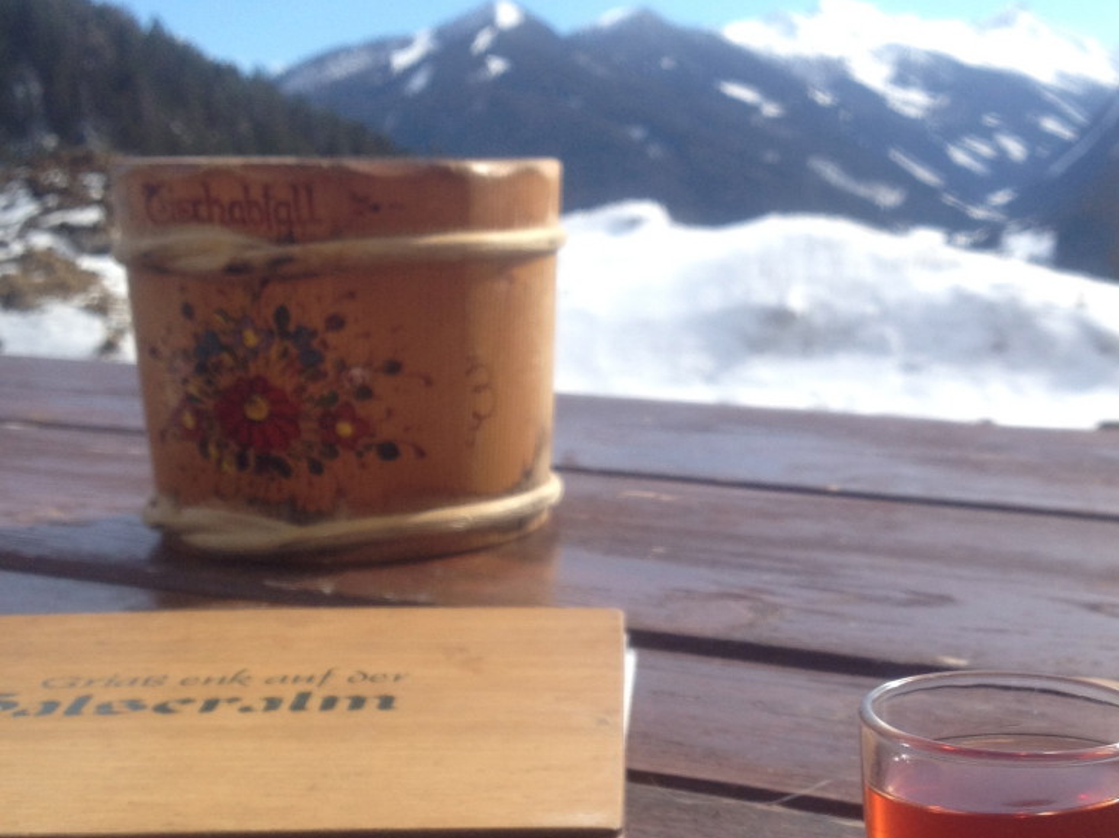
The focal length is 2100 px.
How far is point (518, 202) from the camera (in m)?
0.649
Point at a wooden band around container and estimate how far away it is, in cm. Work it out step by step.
Position in the image: (327, 253)
Edges: (114, 253), (563, 240)
Span in pixels = √((563 − 114)² + (253 − 240)²) = 449 px
Actual span ≈ 13.3 cm
Depth = focal length × actual span / span in pixels = 2100 × 13.3 / 449 = 62.2 cm
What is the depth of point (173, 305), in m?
0.637
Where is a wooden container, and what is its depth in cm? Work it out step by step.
Position in the image: (343, 349)
Edges: (130, 298), (550, 405)
Span in pixels = √((550 − 130)² + (405 − 298)²) = 433 px
Actual span ≈ 13.2 cm
Depth = focal length × actual span / span in pixels = 2100 × 13.2 / 433 = 64.0 cm
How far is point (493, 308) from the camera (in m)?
0.647
